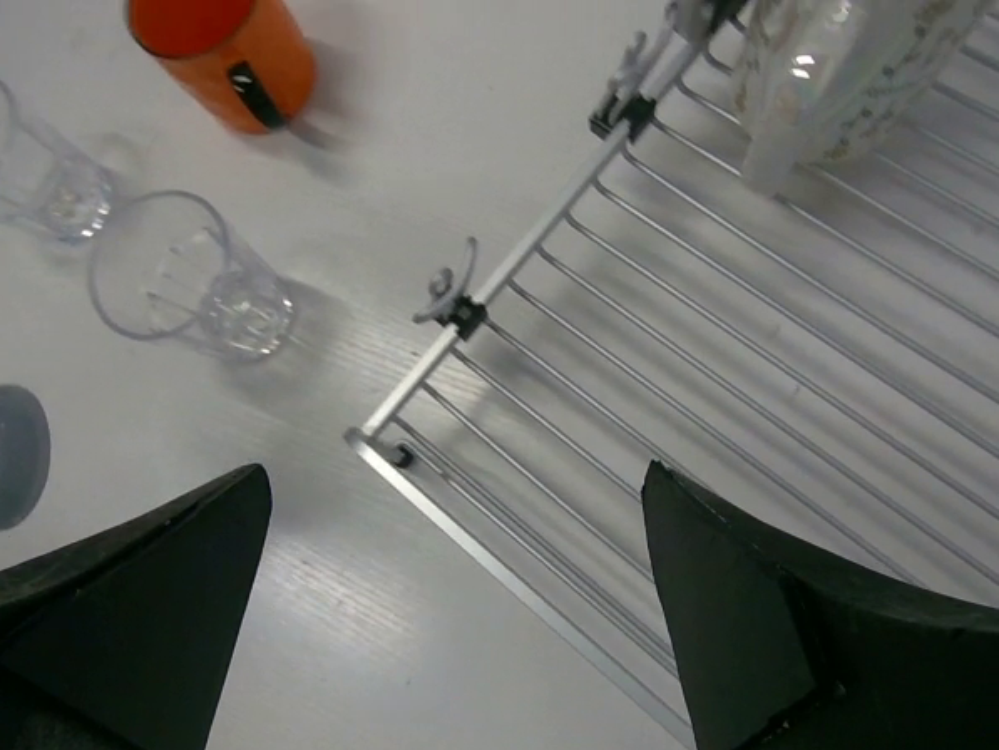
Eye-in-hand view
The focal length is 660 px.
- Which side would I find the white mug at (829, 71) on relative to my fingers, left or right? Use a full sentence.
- With the gripper as reference, the white mug at (829, 71) sits to the right.
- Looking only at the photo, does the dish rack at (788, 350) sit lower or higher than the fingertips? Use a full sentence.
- In the photo, the dish rack at (788, 350) appears higher than the fingertips.
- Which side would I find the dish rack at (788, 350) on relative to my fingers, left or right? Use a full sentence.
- With the gripper as reference, the dish rack at (788, 350) sits to the right.
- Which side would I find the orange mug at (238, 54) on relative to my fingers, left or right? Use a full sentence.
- With the gripper as reference, the orange mug at (238, 54) sits to the left.
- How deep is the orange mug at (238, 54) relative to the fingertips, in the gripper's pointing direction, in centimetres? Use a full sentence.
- Counting only the direction the gripper points, the orange mug at (238, 54) is ahead of the jaw tips by 31.1 centimetres.
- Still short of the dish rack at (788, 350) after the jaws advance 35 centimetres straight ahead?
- no
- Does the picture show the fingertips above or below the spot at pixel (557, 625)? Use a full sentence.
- In the picture, the fingertips are above the spot at pixel (557, 625).
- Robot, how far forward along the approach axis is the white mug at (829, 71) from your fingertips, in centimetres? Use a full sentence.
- The approach-axis offset between the TCP and the white mug at (829, 71) is 17.2 centimetres.
